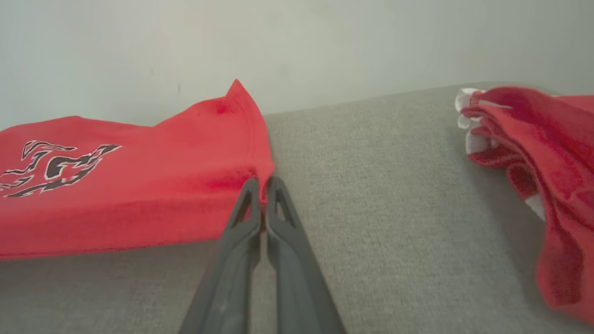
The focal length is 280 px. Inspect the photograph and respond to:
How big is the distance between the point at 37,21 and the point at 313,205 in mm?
504

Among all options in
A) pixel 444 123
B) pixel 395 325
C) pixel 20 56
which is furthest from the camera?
pixel 20 56

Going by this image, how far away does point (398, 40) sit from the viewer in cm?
41.4

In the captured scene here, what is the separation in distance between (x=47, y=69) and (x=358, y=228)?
54.7 cm

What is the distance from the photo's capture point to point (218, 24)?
0.393m

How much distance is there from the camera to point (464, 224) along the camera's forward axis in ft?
0.539

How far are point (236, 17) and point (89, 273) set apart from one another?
36.1cm

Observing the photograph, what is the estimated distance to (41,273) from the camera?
0.538ft

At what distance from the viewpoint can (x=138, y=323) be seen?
0.439ft

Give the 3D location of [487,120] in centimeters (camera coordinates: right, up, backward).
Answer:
(11.1, 2.7, -17.1)

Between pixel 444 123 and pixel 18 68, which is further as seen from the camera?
pixel 18 68

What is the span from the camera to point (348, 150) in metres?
0.235

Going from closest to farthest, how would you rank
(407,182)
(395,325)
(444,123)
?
(395,325), (407,182), (444,123)

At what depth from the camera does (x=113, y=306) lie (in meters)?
0.142

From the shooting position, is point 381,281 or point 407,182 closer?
point 381,281

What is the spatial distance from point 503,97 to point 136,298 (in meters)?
0.241

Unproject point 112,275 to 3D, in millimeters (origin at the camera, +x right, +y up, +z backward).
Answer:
(-114, -67, -159)

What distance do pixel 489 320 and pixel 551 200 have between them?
0.058 meters

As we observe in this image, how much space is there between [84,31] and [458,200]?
20.36 inches

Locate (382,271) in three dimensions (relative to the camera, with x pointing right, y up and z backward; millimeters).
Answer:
(44, -55, -147)

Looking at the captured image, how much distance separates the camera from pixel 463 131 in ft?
0.779

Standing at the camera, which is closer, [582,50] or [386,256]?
[386,256]

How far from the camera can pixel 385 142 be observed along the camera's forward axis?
238 millimetres
